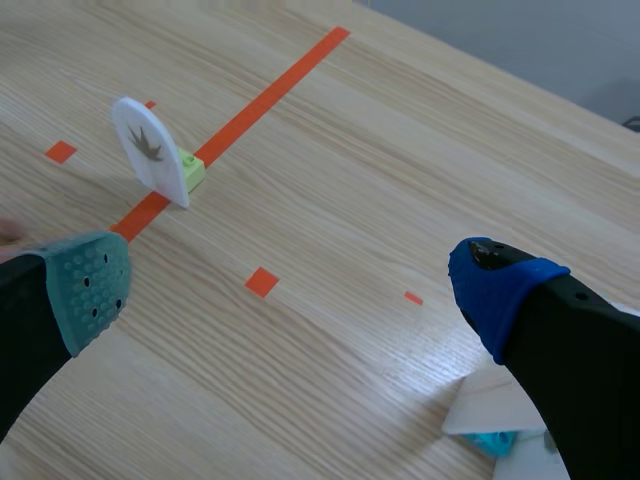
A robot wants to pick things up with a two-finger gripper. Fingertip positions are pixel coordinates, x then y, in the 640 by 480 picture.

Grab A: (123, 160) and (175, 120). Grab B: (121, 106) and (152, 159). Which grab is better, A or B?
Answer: A

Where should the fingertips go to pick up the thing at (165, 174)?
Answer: [[125, 169], [172, 114]]

